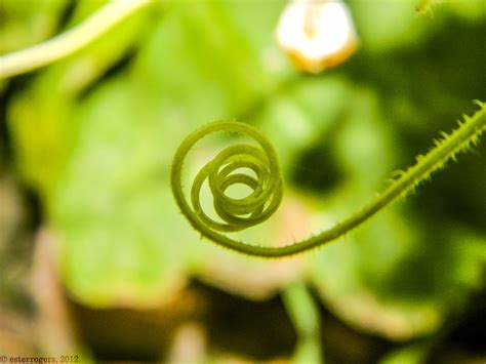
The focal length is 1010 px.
Would you mind estimating how wide the spiral coil is? It's about 0.6 inches across.
I want to know how far the spiral coil is from the camera. Its depth is about 5.2 inches.
